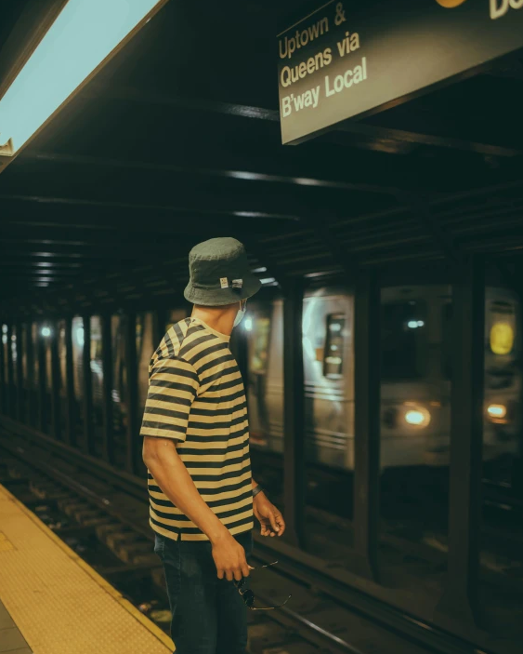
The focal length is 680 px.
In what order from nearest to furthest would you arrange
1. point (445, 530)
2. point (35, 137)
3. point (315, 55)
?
point (315, 55), point (35, 137), point (445, 530)

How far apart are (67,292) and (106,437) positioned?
2.81 metres

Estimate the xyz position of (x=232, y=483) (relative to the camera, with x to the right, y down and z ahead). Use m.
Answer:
(-0.10, 0.54, 2.34)

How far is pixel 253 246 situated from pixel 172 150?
2.46m

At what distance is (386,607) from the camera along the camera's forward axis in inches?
212

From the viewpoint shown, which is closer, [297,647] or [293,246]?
[297,647]

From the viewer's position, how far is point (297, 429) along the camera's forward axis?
22.0 ft

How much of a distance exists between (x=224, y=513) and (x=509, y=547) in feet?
19.1

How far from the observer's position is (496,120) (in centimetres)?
361

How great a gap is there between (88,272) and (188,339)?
874cm

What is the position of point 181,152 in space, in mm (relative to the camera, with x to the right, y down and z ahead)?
(-507, -1109, 4298)

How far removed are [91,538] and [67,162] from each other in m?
5.40

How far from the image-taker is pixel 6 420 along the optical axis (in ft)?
58.2

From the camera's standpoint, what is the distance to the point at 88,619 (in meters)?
4.30

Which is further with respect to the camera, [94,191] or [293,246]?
[293,246]

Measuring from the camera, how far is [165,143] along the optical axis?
425cm

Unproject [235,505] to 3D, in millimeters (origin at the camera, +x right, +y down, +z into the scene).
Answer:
(-90, 616, 2342)

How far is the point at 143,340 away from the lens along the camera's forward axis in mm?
11941

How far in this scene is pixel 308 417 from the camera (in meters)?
8.79

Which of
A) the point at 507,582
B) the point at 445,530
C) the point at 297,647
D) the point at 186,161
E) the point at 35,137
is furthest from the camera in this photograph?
the point at 445,530

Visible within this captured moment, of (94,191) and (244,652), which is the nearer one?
(244,652)

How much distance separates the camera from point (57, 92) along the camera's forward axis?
2.80m

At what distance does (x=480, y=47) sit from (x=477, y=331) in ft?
10.1
